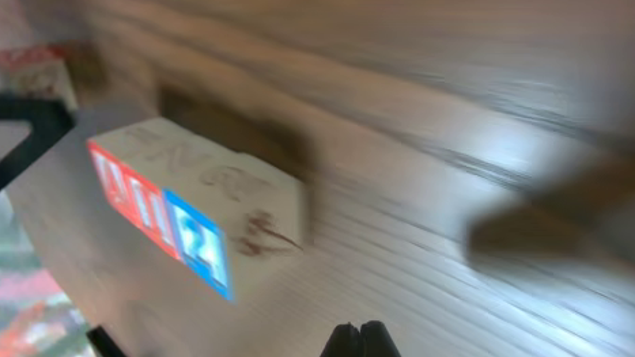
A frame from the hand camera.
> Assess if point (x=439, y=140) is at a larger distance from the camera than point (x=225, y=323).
no
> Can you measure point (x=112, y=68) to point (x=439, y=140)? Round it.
0.17 m
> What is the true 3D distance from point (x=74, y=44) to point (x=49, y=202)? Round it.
0.34 m
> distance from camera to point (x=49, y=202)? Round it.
0.50 m
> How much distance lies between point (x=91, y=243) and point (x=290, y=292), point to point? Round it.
0.33 m
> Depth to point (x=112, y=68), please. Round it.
0.21 m
